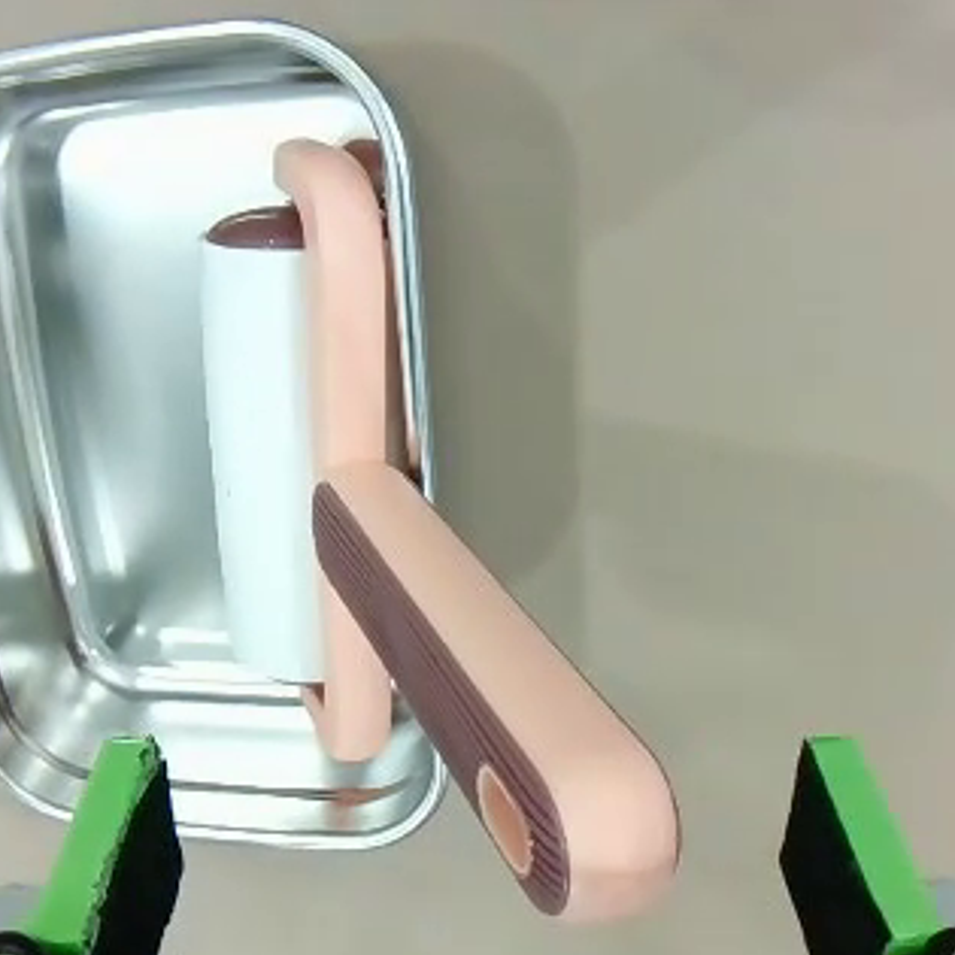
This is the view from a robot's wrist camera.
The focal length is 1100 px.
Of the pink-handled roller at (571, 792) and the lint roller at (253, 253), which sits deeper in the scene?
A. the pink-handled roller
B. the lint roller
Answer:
B
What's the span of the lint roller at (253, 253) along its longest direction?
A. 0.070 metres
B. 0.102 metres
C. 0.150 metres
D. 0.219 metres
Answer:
B
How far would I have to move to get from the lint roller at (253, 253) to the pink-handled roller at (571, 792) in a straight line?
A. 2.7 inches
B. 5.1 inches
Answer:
B
